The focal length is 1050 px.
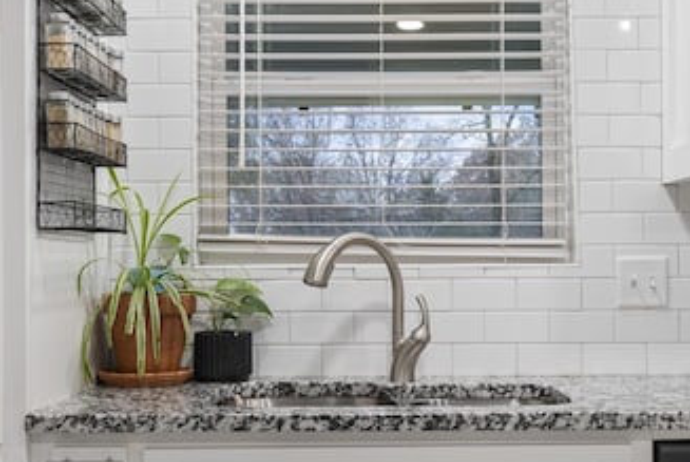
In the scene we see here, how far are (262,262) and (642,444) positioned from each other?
3.62ft

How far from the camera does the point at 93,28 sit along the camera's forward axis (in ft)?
7.98

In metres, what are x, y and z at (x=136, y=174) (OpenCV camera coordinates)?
(-0.53, -0.14, 2.71)

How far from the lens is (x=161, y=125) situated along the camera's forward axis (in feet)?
8.90

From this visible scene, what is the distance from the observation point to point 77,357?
2.38 metres

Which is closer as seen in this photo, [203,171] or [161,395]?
[161,395]

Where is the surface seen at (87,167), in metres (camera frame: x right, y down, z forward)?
(-0.59, -0.14, 2.42)

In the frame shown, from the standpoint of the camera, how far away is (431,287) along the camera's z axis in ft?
8.72

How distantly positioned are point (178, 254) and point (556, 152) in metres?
1.01

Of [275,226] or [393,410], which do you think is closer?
[393,410]

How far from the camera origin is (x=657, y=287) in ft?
8.66

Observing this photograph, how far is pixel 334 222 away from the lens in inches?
107

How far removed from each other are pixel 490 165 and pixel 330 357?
0.65m

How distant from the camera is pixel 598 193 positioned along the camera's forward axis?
8.76 ft

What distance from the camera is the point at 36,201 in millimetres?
2100

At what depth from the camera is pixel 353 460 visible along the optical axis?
2.03 m

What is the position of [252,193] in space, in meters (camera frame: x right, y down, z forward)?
(-0.24, -0.10, 2.74)

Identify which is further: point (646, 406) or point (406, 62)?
point (406, 62)

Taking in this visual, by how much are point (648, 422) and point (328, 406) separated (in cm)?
86

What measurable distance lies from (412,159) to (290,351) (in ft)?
1.94

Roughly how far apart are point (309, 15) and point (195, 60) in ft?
1.04
